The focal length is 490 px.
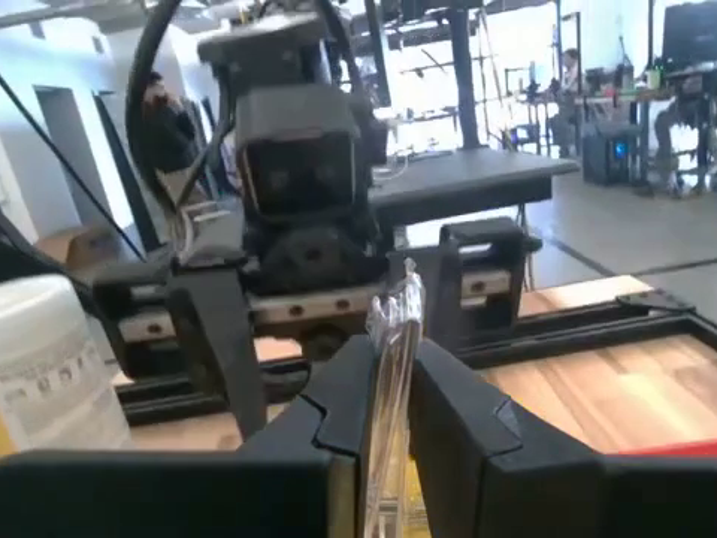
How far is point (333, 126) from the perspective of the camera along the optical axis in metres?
0.184

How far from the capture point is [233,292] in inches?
7.31

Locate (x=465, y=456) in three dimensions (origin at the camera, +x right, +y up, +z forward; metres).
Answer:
(0.015, -0.026, 0.067)

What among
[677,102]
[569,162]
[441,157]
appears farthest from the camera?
[677,102]

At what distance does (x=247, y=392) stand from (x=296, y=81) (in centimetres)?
14.9

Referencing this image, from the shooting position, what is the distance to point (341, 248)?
0.207m

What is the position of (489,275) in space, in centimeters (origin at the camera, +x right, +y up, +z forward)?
(5.7, -0.3, 21.3)

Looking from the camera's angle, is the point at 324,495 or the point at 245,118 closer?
the point at 324,495

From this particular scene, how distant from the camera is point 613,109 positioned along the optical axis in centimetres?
424.5

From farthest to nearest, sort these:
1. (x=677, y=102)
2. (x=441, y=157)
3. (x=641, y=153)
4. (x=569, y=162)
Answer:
(x=641, y=153)
(x=677, y=102)
(x=441, y=157)
(x=569, y=162)

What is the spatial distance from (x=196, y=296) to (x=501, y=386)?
15.85 inches

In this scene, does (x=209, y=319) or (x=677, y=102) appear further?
(x=677, y=102)

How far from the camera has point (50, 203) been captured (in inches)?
191.66

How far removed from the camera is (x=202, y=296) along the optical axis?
0.184 meters

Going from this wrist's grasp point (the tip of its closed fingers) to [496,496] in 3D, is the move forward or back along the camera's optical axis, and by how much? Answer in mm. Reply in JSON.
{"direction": "back", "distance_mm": 52}

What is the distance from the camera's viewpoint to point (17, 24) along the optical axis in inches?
168.57

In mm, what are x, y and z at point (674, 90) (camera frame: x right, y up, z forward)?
(2472, 1399, 3821)

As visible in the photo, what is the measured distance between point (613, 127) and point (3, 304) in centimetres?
482.8

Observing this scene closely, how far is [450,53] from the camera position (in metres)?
1.270

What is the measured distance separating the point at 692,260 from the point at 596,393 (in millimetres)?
2864

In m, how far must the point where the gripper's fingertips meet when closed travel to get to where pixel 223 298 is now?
0.096

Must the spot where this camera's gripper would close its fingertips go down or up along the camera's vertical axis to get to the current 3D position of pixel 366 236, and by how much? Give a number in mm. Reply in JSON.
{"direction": "up", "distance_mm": 33}

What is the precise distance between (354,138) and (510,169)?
2.566 feet

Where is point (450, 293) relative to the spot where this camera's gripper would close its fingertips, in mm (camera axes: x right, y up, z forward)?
(29, 9, 91)

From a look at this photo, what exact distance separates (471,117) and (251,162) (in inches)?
47.81

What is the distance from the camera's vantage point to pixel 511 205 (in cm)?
89.6

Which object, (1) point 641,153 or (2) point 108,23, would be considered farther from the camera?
(2) point 108,23
